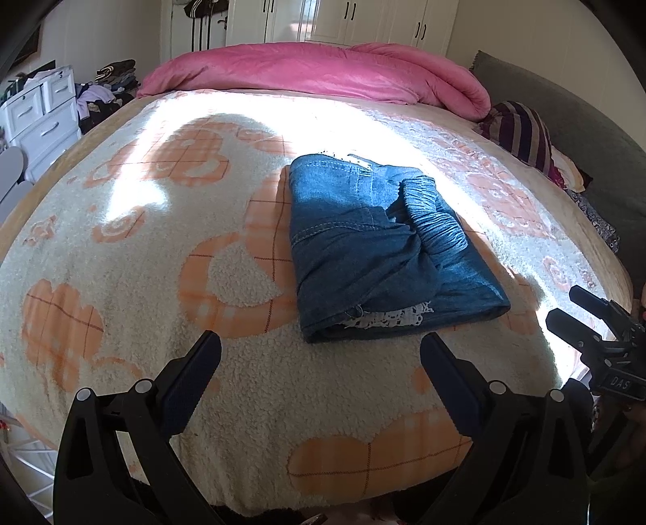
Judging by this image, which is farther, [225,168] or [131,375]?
[225,168]

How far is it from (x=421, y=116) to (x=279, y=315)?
0.871 metres

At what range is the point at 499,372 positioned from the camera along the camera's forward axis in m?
0.155

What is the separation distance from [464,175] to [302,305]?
1.399 feet

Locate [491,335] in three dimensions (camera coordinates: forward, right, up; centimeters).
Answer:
(17.7, 15.2, -6.2)

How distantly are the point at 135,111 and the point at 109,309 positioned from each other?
0.699 meters

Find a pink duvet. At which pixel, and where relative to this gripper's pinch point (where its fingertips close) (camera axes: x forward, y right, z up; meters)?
[323,68], offset (0.493, 0.007, 0.682)

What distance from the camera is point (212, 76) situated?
57.6cm

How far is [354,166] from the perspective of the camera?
22.1 centimetres

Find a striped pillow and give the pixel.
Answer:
(521, 133)

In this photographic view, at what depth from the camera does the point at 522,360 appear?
0.536 feet

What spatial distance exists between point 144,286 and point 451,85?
1.415 m

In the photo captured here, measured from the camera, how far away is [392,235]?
0.542 feet

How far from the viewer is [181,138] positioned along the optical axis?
329mm

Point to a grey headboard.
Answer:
[585, 137]

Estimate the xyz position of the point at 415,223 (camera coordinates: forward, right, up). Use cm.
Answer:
(17.7, 7.2, 3.3)

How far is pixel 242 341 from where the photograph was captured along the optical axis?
0.494 feet

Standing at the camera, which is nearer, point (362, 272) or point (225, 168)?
point (362, 272)

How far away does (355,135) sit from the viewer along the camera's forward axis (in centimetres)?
41.3
